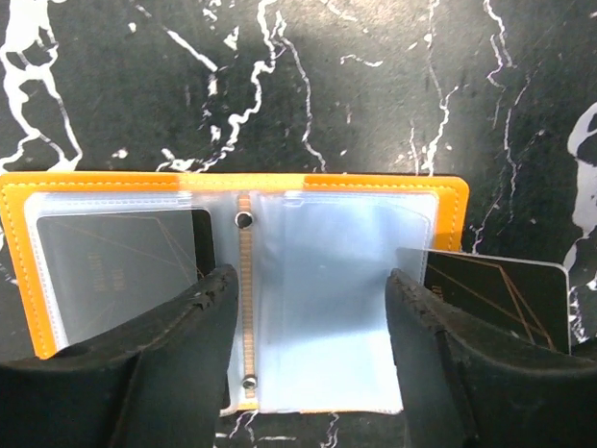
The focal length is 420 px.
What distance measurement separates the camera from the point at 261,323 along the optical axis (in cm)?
16.1

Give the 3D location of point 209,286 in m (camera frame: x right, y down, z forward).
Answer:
(-0.026, 0.018, 0.122)

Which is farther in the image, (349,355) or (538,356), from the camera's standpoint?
(349,355)

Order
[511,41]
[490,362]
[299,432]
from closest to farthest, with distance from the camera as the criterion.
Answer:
[490,362], [511,41], [299,432]

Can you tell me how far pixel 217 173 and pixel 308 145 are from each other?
0.032 m

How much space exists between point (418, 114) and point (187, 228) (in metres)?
0.088

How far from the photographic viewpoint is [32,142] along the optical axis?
0.138 metres

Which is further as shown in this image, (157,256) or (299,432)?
(299,432)

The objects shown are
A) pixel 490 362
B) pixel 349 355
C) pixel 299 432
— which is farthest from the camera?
pixel 299 432

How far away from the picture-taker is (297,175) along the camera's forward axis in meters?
0.143

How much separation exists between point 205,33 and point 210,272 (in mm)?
75

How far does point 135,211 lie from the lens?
0.476 ft

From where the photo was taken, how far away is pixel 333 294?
0.156 meters

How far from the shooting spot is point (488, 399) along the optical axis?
0.195ft

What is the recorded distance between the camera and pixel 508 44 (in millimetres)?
130

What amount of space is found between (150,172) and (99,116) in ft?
0.076

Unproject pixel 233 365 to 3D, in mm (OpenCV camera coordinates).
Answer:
(-26, 57, 169)

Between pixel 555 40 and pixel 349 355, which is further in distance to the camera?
pixel 349 355

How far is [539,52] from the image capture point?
0.131 meters

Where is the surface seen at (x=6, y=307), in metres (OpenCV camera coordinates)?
(-0.111, 0.031, 0.160)

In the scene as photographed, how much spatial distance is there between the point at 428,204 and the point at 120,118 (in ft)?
0.353

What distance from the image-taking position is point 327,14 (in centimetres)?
12.6

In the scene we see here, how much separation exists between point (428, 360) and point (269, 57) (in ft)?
0.324
